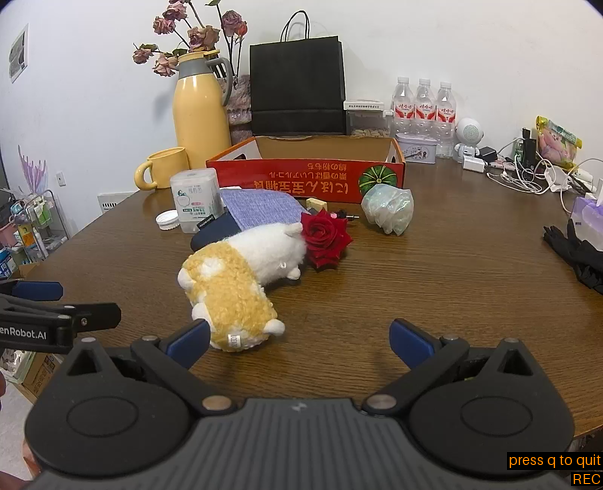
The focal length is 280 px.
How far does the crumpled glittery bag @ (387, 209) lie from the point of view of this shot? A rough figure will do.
31 cm.
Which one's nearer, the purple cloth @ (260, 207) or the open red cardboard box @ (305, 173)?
The purple cloth.
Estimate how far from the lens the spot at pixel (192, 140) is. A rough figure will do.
60 cm.
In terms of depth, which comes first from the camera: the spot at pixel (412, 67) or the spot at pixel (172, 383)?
The spot at pixel (172, 383).
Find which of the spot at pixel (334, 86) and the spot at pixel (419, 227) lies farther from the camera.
The spot at pixel (334, 86).
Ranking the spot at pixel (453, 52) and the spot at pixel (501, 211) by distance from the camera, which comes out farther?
The spot at pixel (453, 52).
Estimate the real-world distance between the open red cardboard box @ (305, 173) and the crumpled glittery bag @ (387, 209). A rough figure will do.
16 cm.
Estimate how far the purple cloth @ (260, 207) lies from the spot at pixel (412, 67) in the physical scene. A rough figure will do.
64 cm.
